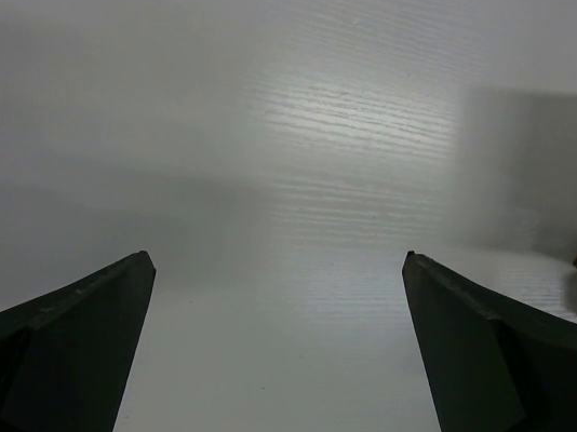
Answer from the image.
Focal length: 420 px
Point 219,166 sits 239 mm from the camera.
In this photo, of point 305,368 and point 299,139, the one closer to the camera is point 299,139.
The distance from the camera to point 34,343 comes out to 85 mm.
The camera sees point 235,379 at a depth of 277 mm.
The camera depth at point 455,159 is 271 mm.
The camera sees point 197,235 at a depth of 246 mm.
Going straight from point 197,235 to point 305,368 covers 120 mm.
